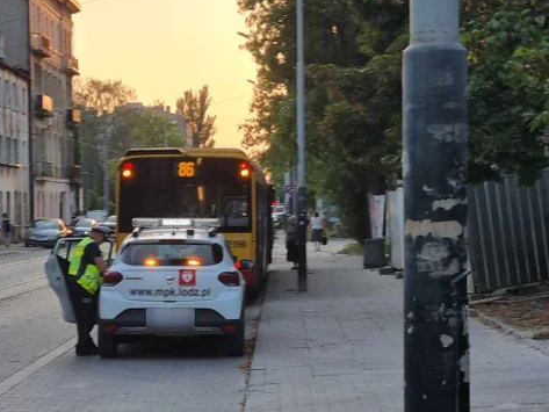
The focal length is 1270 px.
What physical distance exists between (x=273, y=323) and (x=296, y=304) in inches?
148

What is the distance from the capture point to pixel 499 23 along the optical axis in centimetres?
960

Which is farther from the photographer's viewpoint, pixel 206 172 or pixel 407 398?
pixel 206 172

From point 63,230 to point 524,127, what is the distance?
45.9 m

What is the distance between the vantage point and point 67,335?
1816 centimetres

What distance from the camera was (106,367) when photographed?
14471 mm

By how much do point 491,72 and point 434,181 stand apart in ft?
53.1

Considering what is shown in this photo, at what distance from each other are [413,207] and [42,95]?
247 feet

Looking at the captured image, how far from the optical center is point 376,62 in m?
25.4

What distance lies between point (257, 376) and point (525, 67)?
550cm

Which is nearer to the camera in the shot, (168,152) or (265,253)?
(168,152)

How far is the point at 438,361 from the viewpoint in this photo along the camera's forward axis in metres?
3.50

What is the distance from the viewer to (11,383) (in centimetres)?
1297

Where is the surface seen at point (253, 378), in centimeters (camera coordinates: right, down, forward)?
(-22, 183, 1331)

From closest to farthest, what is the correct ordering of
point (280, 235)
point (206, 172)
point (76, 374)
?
point (76, 374) < point (206, 172) < point (280, 235)

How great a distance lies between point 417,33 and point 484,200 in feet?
60.9

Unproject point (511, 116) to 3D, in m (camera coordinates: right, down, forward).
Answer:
(3.69, -1.39, 19.80)

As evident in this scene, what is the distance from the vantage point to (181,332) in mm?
15068

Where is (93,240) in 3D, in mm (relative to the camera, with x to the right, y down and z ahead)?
(-2297, 442, 16036)

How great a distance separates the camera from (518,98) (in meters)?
20.0

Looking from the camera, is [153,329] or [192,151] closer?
[153,329]

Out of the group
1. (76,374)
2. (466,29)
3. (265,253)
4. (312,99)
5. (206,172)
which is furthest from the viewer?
(312,99)

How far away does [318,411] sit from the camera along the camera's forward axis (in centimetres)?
1070
